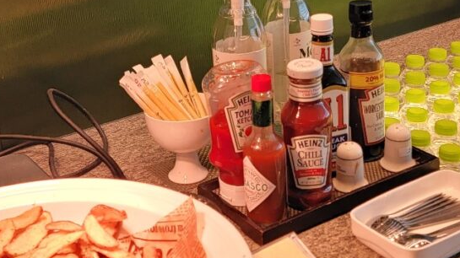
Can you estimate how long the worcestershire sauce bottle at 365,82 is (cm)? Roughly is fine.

19 centimetres

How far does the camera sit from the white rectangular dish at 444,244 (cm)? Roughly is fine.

98 centimetres

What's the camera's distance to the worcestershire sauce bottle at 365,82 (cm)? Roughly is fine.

112 centimetres

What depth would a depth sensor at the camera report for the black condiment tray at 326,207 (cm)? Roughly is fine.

106 centimetres

